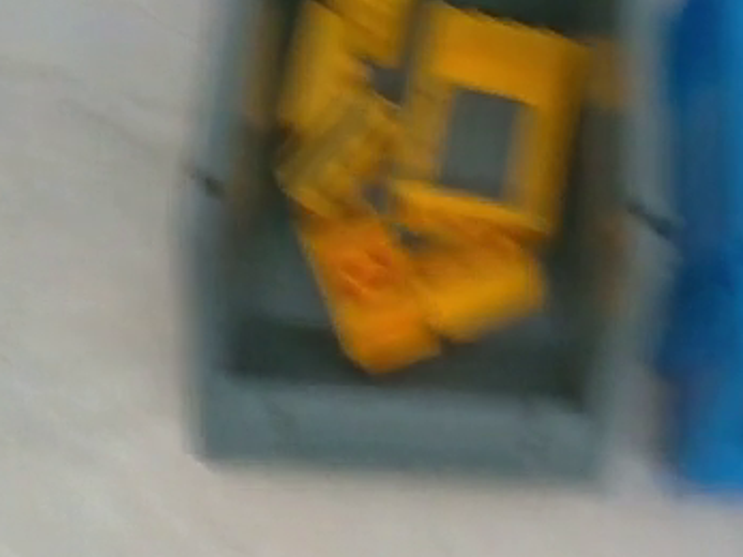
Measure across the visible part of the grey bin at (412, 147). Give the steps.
Physical size ≈ 14.7 cm
Endpoints: (200, 134), (651, 162)
Size in the image = √((651 − 200)² + (162 − 134)²) = 452 px
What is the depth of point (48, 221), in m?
0.377
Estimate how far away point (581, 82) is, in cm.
37.8
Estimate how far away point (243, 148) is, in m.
0.288
